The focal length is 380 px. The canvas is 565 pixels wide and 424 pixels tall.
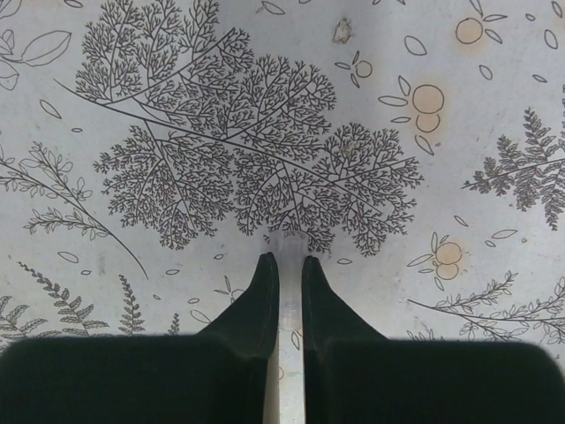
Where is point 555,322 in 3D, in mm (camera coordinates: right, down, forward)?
(115, 46, 152)

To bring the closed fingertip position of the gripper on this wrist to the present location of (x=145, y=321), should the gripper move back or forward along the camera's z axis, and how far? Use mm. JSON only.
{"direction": "forward", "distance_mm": 19}

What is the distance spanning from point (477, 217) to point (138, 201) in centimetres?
13.0

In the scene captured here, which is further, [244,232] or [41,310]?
[41,310]

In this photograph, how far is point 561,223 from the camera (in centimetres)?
13.8

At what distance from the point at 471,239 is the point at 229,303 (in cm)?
10.2

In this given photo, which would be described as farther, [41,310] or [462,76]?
[41,310]

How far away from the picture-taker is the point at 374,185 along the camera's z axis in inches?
5.50

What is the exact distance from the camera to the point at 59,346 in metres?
0.035

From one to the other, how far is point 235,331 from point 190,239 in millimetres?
81

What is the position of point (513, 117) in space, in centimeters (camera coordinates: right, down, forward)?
(8.0, -3.3, 12.7)

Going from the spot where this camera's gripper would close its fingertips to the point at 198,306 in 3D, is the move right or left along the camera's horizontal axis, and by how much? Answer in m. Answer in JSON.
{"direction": "left", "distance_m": 0.041}

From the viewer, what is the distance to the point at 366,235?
14.6 cm

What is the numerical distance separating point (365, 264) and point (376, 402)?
12.1 cm

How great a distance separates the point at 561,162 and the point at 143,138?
0.498 ft

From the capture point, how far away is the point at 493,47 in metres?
0.121

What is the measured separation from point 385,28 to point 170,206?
10.0cm

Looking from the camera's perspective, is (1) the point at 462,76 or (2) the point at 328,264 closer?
(1) the point at 462,76

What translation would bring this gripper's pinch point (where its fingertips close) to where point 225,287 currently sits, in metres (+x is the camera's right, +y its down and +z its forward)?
(-0.029, 0.011, 0.010)

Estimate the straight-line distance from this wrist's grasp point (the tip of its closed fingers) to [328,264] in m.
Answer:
0.014

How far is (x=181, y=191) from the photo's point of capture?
147 millimetres

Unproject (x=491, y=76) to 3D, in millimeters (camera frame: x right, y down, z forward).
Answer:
(70, -46, 124)

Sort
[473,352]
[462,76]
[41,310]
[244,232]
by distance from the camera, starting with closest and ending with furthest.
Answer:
[473,352], [462,76], [244,232], [41,310]

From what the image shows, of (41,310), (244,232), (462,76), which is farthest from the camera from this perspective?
(41,310)

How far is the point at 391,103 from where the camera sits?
0.426 ft

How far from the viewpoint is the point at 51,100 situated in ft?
0.458

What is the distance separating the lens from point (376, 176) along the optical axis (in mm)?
138
